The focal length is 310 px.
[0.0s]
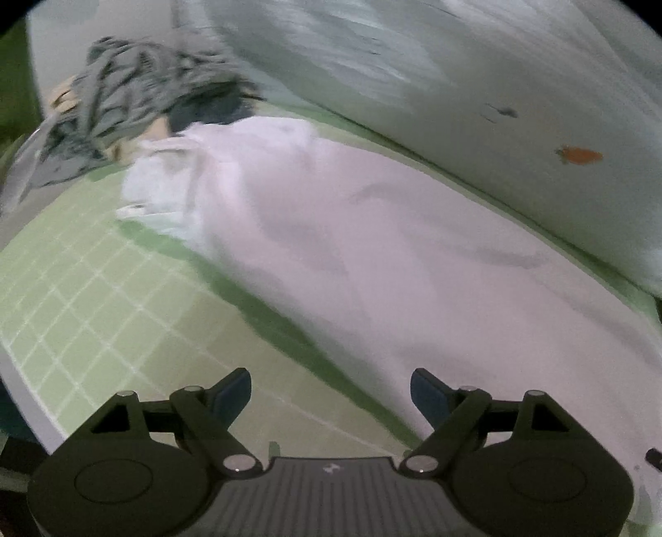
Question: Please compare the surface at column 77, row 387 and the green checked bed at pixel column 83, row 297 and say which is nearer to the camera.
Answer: surface at column 77, row 387

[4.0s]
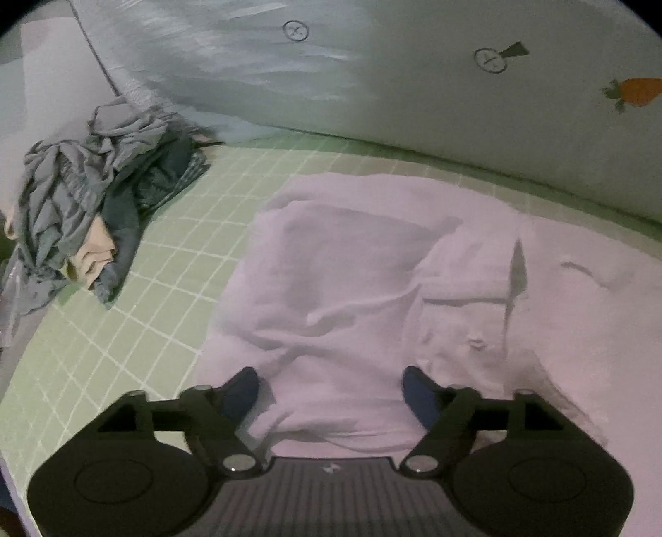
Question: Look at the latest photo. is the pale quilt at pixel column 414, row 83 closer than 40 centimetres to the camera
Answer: Yes

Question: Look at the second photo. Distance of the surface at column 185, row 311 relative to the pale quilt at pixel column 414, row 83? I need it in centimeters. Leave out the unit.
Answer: 30.6

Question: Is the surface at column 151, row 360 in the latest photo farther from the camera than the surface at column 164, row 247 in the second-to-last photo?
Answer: No

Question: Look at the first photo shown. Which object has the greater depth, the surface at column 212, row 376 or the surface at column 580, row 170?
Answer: surface at column 580, row 170

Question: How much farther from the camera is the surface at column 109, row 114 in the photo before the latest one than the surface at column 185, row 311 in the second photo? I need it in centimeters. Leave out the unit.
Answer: 4.3

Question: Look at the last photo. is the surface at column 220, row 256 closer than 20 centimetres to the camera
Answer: No

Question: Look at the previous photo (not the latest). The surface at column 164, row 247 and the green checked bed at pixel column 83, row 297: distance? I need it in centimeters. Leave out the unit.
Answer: 10.3

